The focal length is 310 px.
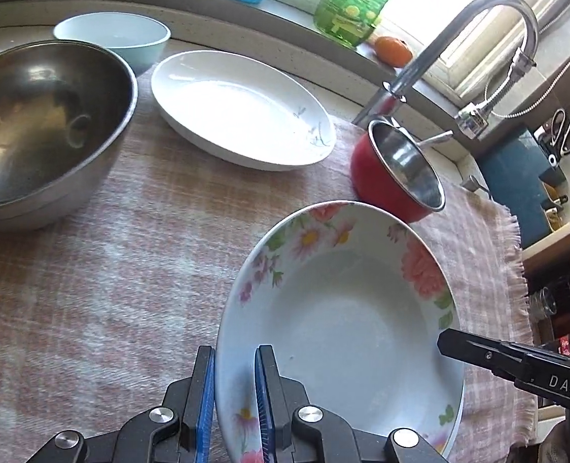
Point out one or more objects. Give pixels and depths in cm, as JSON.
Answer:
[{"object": "faucet", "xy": [441, 43], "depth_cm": 28.8}, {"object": "pale teal bowl", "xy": [113, 37], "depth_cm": 23.9}, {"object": "checked cloth", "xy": [14, 303], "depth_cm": 13.0}, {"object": "white plate", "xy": [242, 110], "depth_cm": 30.6}, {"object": "large steel bowl", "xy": [24, 136], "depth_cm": 14.4}]

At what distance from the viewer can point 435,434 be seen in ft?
0.513

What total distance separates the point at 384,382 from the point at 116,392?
16.1 cm

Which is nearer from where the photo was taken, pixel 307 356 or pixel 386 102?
pixel 307 356

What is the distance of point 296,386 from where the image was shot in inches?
3.59

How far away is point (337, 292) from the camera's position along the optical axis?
0.570 feet

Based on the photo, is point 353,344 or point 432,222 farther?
point 432,222

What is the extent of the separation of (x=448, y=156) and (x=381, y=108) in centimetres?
34.9

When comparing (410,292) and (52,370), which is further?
(410,292)

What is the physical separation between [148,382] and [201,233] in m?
0.107

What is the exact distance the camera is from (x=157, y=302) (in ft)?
0.578

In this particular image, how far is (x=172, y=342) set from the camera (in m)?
0.168

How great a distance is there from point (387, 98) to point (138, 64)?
0.292m

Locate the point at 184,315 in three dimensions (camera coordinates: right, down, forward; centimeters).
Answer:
(-6.1, 5.1, 18.0)

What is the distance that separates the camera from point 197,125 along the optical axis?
26.4 cm

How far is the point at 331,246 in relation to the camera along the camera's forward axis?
0.556 feet

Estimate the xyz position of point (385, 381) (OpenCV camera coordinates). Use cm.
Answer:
(6.6, 9.0, 17.3)

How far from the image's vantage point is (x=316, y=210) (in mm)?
157
